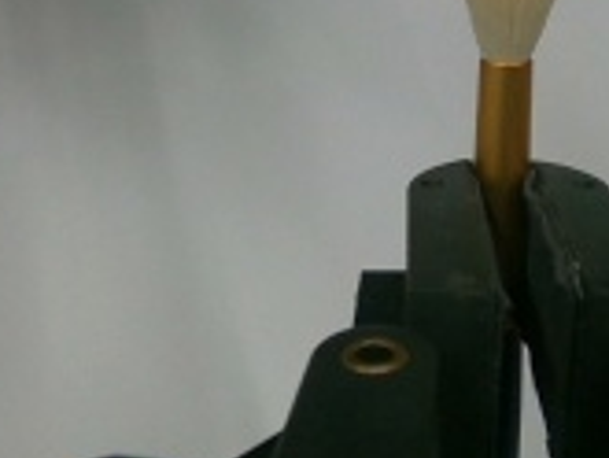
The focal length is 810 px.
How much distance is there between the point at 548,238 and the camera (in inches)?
3.21

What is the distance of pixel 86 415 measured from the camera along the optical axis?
22.0 centimetres

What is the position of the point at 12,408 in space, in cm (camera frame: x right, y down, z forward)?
(-7.4, 4.6, 22.4)

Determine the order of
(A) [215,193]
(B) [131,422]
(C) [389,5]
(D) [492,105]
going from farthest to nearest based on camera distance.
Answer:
(C) [389,5] → (A) [215,193] → (B) [131,422] → (D) [492,105]

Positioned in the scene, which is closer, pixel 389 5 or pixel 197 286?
pixel 197 286

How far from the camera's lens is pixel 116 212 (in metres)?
0.247

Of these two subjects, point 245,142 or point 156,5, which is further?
point 156,5

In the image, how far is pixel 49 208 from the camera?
0.818 ft

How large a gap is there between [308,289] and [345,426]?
0.167 meters

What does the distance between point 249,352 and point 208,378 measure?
0.012 m

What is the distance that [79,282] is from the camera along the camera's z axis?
238 mm

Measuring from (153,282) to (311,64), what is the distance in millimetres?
86

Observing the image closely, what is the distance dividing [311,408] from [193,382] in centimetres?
16.1

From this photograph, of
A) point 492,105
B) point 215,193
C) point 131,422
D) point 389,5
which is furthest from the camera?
point 389,5

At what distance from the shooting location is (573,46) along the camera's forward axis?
25.6cm

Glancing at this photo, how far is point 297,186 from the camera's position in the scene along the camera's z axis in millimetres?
244

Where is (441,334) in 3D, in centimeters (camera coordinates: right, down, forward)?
(1.3, 1.0, 7.4)

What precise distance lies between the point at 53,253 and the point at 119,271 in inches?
0.81

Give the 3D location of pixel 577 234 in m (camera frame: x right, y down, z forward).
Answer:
(0.028, 0.001, 0.079)

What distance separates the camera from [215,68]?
26.6cm

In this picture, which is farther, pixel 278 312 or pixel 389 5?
pixel 389 5

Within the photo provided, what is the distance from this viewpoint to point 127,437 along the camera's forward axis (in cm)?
21.6
